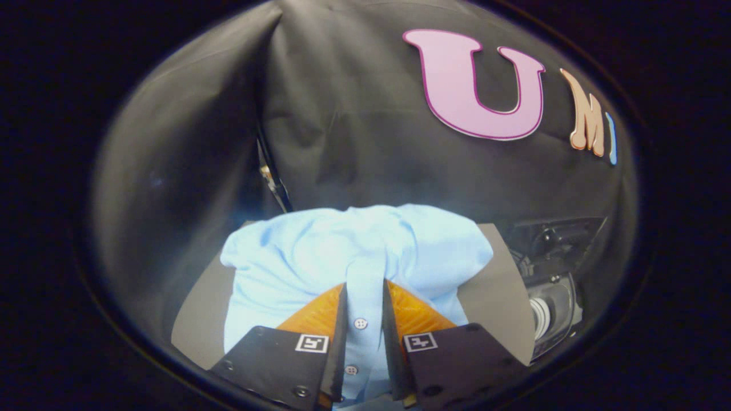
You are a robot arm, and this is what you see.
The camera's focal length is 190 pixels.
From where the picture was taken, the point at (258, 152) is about 15.4 inches away.
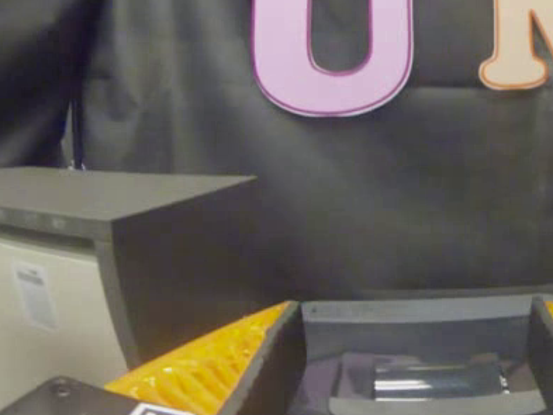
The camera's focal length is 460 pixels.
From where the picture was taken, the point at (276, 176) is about 29.3 inches away.
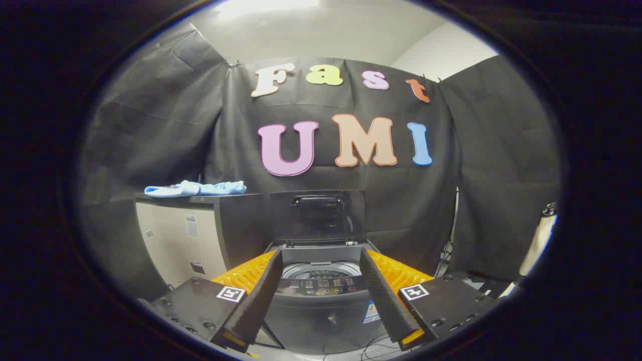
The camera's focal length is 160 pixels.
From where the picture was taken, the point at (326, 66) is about 32.6 inches away.
